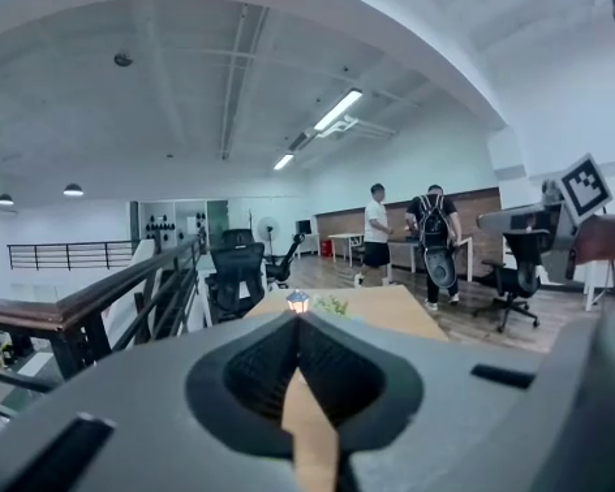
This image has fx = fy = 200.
Prompt: checking depth order, pixel 209,305 or pixel 387,195 nearer the camera? Reply in plain English.
Response: For pixel 209,305 versus pixel 387,195, closer to the camera is pixel 209,305.

Prompt: checking depth order, pixel 447,319 or pixel 143,132 nearer the camera? Reply in plain English.
Response: For pixel 447,319 versus pixel 143,132, closer to the camera is pixel 447,319.

Prompt: checking depth order, pixel 404,80 or pixel 181,115 nearer the camera? Reply in plain English.
Response: For pixel 404,80 versus pixel 181,115, closer to the camera is pixel 404,80.

Prompt: Straight-line distance, pixel 447,319 to pixel 209,305? Reply in plain English.
Response: In the real scene, pixel 447,319 and pixel 209,305 are separated by 2.56 meters, point to point.

Prompt: what depth is pixel 146,249 at
Reply in plain English.
Response: Pixel 146,249 lies at roughly 3.83 meters from the camera.

